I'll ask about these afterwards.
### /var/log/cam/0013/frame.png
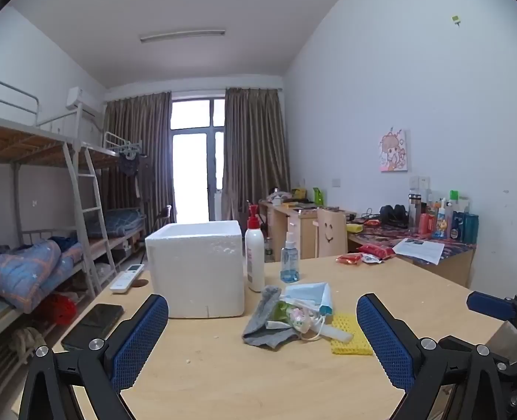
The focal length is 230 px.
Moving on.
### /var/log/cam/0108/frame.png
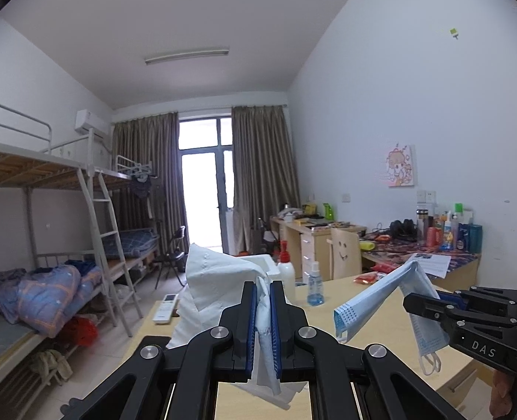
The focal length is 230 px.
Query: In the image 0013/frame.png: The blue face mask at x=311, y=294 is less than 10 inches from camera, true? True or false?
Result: False.
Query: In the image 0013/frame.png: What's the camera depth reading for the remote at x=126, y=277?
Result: 20.8 inches.
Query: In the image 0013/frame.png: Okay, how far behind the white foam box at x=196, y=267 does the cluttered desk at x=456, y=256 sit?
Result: 11.2 inches.
